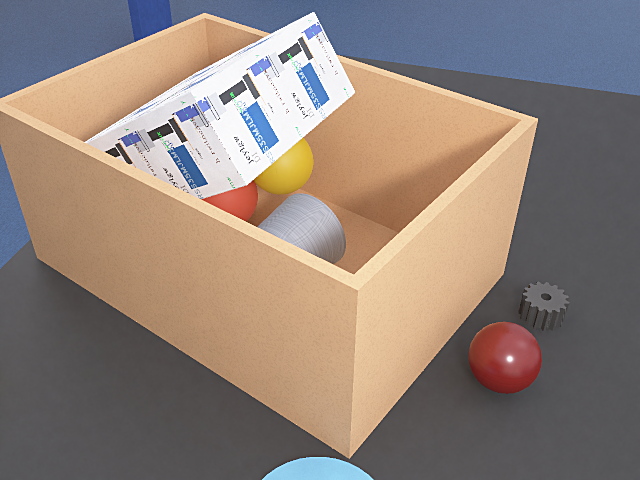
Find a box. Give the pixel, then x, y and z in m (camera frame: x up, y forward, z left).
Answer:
[234,113], at (0.093, 0.516, 0.063)

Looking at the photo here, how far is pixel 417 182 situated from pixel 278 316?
255 millimetres

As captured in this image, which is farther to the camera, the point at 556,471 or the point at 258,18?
the point at 258,18

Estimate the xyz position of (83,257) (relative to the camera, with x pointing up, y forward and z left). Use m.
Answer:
(-0.016, 0.631, 0.212)

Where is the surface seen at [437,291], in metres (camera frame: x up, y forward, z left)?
(-0.039, 0.538, -0.090)

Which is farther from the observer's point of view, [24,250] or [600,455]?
[24,250]

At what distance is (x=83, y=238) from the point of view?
24.03 inches

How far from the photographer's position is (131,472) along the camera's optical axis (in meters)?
0.512

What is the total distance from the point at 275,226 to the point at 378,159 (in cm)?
14.1

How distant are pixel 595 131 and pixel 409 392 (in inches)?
19.88

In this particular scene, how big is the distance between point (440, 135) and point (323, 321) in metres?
0.256

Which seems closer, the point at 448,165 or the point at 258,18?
the point at 448,165

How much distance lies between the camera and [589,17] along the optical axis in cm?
313.9

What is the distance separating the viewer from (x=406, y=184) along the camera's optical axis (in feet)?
2.258

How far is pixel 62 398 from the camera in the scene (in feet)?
1.849

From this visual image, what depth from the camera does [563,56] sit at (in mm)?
2815

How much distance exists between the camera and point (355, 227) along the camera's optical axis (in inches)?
28.94

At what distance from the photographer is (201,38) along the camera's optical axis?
0.752 metres
